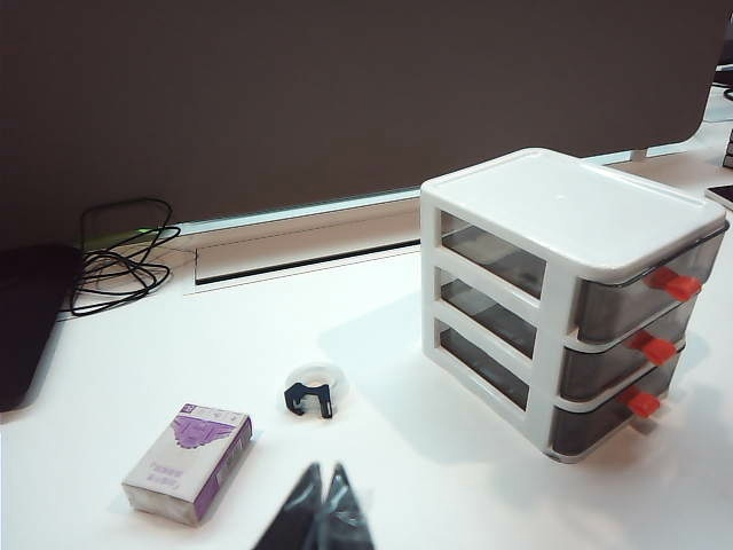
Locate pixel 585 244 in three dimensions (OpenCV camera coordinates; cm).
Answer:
(12.0, -1.8, 29.9)

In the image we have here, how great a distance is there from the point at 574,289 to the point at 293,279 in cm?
35.6

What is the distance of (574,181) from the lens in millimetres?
377

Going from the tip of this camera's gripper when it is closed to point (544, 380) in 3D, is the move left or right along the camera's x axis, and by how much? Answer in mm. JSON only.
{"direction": "right", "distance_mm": 118}

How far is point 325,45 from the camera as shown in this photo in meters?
0.59

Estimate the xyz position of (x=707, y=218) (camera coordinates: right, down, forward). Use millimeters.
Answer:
(203, -36, 320)

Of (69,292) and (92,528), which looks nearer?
(92,528)

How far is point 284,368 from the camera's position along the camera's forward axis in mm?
457

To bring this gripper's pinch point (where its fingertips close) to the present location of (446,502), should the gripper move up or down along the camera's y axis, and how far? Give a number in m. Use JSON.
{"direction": "down", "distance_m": 0.108}

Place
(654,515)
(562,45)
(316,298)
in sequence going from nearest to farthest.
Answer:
(654,515)
(316,298)
(562,45)

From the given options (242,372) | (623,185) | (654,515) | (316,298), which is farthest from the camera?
(316,298)

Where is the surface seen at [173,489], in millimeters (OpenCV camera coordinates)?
(-126, 132, 324)

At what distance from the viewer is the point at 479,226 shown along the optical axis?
34.3 cm

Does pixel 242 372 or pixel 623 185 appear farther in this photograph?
pixel 242 372

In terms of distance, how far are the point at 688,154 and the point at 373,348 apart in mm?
679

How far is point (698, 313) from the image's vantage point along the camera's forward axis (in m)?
0.49

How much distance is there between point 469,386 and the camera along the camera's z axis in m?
0.42

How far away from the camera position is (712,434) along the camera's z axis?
1.219 feet

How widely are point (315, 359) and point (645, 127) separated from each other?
62.6 centimetres

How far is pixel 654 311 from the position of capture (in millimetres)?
324

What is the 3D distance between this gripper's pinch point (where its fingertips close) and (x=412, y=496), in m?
0.27

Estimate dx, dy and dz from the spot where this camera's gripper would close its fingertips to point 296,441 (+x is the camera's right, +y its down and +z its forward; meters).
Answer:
(-0.050, 0.085, 0.292)

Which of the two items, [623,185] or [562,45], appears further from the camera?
[562,45]

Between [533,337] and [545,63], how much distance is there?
1.543 feet

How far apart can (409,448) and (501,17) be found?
1.709 feet

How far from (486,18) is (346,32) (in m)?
0.17

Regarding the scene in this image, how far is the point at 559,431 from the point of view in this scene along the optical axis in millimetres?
345
